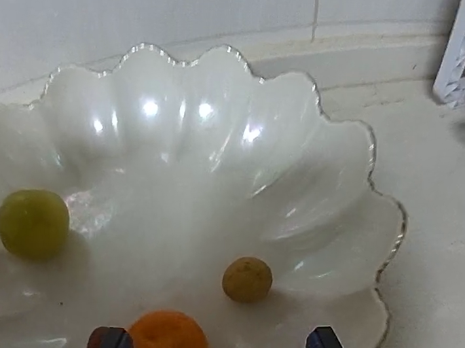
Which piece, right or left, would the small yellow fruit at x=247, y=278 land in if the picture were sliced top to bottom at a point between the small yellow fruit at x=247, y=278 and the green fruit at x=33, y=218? Right
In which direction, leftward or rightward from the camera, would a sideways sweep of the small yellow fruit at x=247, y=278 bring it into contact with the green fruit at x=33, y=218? Leftward
